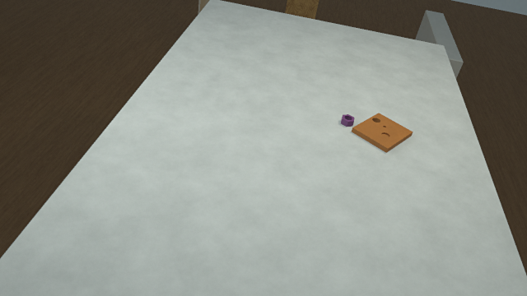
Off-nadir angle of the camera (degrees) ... 53
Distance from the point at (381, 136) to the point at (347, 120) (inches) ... 3.1
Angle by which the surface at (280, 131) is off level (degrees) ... 0
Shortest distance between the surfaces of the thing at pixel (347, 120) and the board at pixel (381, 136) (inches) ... 0.4
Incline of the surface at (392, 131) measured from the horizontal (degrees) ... 1
